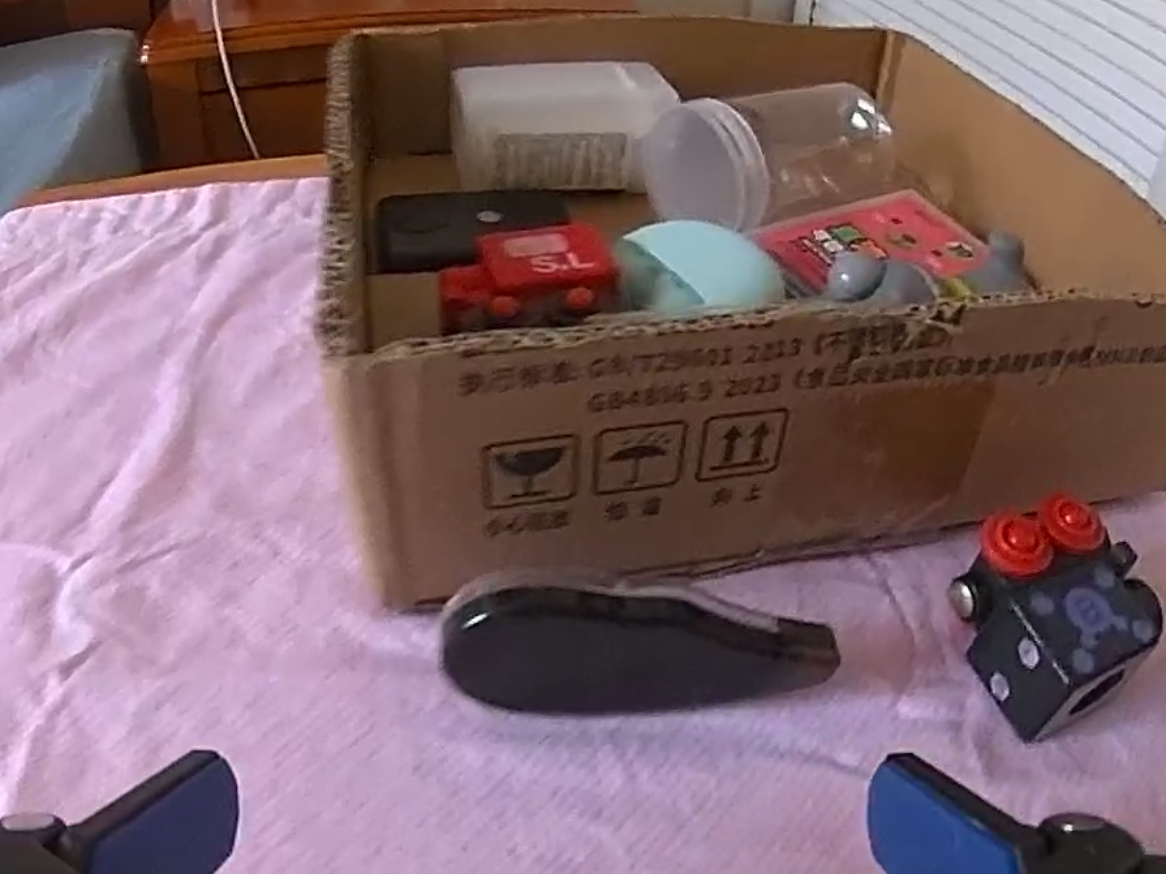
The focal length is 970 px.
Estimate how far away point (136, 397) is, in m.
0.289
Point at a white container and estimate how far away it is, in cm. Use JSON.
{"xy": [532, 123], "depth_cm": 33.4}
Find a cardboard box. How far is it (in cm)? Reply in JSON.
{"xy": [799, 429], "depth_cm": 21.3}
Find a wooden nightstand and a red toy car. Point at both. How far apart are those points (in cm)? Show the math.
Wooden nightstand: pixel (278, 24), depth ≈ 77.3 cm
Red toy car: pixel (553, 276), depth ≈ 25.7 cm
Difference in the image plane ≈ 46.4 cm
Depth difference = 77.3 - 25.7 = 51.6 cm
Total distance = √(difference in the image plane² + depth difference²) = √(46.4² + 51.6²) = 69.4 cm
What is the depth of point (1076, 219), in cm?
29.1
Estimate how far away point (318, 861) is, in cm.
18.6
